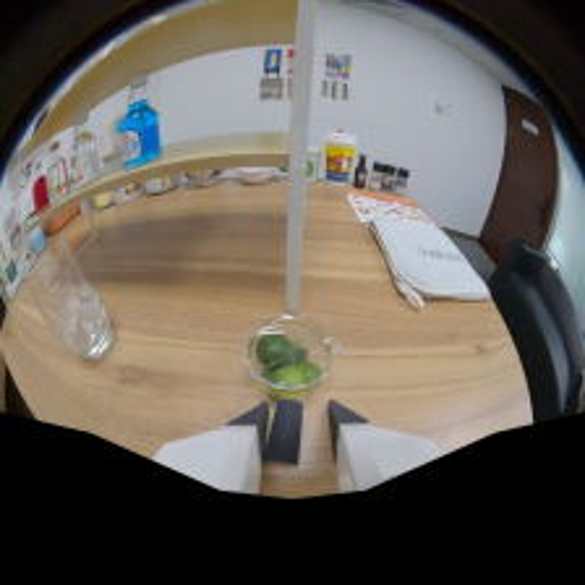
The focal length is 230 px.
What is the distance between the camera and the surface at (210, 163)?
1. 0.13 meters 2. 0.21 meters
1

Find the depth of the surface at (129, 223).
1. 0.20 meters 2. 0.40 meters 3. 1.51 meters 4. 0.77 meters
2

How far does the surface at (124, 408) lie from the point of view of this shot?
1. 0.15 meters 2. 0.08 meters 3. 0.26 meters
1

